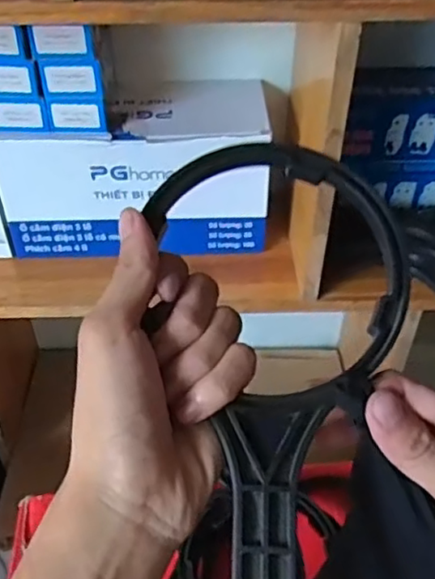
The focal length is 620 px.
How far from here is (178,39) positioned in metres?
0.690

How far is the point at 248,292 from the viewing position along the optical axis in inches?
26.22

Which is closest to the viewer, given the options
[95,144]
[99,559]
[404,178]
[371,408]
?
[99,559]

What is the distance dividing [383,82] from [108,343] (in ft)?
1.726

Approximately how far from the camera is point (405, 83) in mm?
673

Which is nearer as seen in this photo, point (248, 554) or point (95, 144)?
point (248, 554)

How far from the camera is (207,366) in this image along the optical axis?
0.882ft

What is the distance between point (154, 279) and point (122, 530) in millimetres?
106

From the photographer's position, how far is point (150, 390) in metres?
0.257

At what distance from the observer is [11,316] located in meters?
0.656

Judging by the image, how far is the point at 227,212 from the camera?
69.0cm

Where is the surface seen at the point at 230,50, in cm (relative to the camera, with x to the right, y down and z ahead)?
(1.4, -26.4, 69.8)

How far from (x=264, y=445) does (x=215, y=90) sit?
492 mm

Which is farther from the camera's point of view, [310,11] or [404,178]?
[404,178]

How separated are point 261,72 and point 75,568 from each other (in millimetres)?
595

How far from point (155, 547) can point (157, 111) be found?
1.650ft

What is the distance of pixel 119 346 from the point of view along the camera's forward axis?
0.836ft

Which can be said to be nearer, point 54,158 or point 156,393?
point 156,393

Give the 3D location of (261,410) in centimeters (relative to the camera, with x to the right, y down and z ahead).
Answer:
(2.0, 5.5, 27.9)

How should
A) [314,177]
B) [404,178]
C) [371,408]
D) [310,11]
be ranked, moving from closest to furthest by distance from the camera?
[371,408]
[314,177]
[310,11]
[404,178]

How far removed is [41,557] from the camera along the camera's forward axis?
0.789 ft

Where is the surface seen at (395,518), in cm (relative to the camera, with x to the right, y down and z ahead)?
(8.3, 10.7, 28.9)

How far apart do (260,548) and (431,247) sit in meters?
0.449
